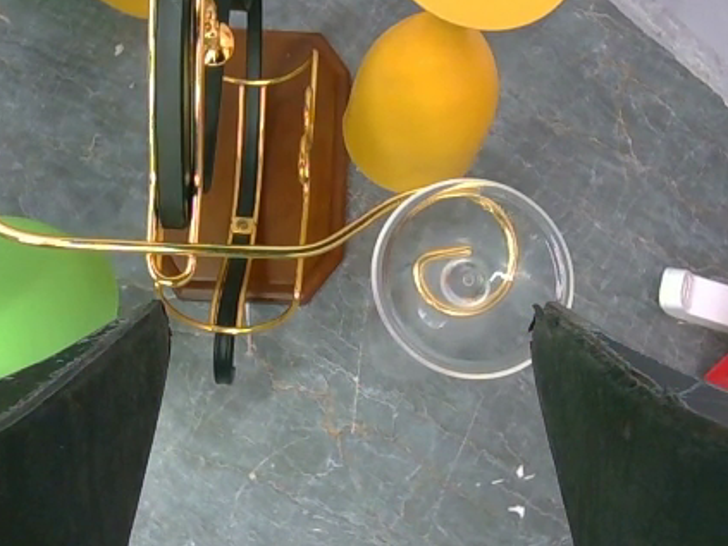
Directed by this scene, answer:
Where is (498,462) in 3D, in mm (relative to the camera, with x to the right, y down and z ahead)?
(91, 128, 462)

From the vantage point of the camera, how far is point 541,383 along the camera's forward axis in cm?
14.5

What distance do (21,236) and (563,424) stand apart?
183mm

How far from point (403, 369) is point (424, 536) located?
0.110 m

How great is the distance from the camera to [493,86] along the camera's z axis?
1.097 ft

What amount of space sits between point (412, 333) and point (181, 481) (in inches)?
11.17

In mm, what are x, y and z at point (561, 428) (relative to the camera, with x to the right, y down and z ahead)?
(38, 30, 130)

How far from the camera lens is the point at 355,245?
493 mm

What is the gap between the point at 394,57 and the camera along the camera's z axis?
32.2 centimetres

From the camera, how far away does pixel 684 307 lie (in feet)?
1.544

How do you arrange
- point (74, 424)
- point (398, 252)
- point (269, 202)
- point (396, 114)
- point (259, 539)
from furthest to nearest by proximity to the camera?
point (269, 202) → point (259, 539) → point (396, 114) → point (398, 252) → point (74, 424)

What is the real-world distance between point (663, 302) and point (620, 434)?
1.342 feet

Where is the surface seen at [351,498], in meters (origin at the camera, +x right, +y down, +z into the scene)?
(-0.008, 0.150, 0.452)

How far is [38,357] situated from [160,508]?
171 mm

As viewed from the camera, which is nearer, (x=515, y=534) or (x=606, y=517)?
(x=606, y=517)

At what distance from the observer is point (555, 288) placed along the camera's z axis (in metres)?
0.233

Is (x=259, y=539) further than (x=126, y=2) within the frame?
No

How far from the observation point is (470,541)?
1.475 feet

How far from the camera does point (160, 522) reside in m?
0.443

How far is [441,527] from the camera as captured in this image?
1.478 feet

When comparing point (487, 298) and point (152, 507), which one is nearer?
point (487, 298)

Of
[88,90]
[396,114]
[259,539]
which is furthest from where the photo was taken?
[88,90]

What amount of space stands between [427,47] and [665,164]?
0.294m
